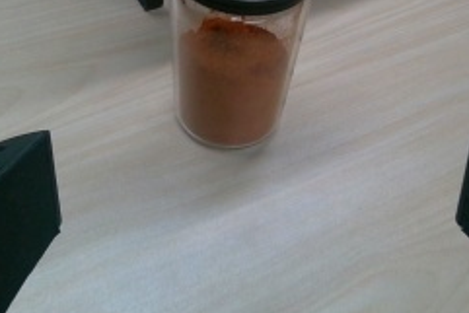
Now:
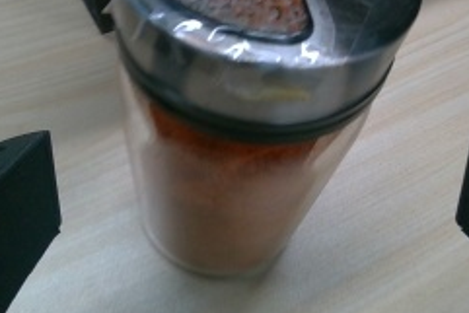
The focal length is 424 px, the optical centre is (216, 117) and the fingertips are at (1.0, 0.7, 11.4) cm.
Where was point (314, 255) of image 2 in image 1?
[295, 140]
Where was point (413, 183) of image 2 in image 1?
[366, 102]
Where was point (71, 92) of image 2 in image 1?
[126, 46]
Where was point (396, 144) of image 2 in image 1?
[355, 79]
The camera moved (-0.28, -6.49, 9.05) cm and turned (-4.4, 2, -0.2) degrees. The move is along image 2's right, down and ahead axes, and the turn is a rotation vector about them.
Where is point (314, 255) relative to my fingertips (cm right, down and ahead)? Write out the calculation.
In image 1: (295, 140)
Lens distortion: small
Without the rotation = (295, 140) rotated by (4.4, -2, 0.2) degrees = (280, 108)
Disparity in y = 108 - 255 = -147 px
Pixels from centre = 108 - 117 = -9 px
Depth = (focal length · move down - pixels from centre · move ahead) / disparity = (424 · (-6.49) - (-9) · 9.05) / (-147) = (-2751.76 - (-81.45)) / (-147) = -2670.31 / (-147) = 18.2 cm
Right of the camera = (x - centre x) · depth / focal length = (314 - 216) · 18.2 / 424 = 4.2 cm
Down from the camera = (y - centre y) · depth / focal length = (255 - 117) · 18.2 / 424 = 5.9 cm
From the fingertips = (right, down, depth) - fingertips = (4.2, 5.9, 18.2) - (1.0, 0.7, 11.4) = (3.2, 5.2, 6.8) cm
Is that point where the fingertips would close? no
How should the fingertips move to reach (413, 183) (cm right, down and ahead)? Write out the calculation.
In image 1: (366, 102)
Lens distortion: small
Without the rotation = (366, 102) rotated by (4.4, -2, 0.2) degrees = (350, 70)
Disparity in y = 70 - 183 = -113 px
Pixels from centre = 70 - 117 = -47 px
Depth = (focal length · move down - pixels from centre · move ahead) / disparity = (424 · (-6.49) - (-47) · 9.05) / (-113) = (-2751.76 - (-425.35)) / (-113) = -2326.41 / (-113) = 20.6 cm
Right of the camera = (x - centre x) · depth / focal length = (413 - 216) · 20.6 / 424 = 9.6 cm
Down from the camera = (y - centre y) · depth / focal length = (183 - 117) · 20.6 / 424 = 3.2 cm
From the fingertips = (right, down, depth) - fingertips = (9.6, 3.2, 20.6) - (1.0, 0.7, 11.4) = (8.6, 2.5, 9.2) cm
Is that point where the fingertips would close? no
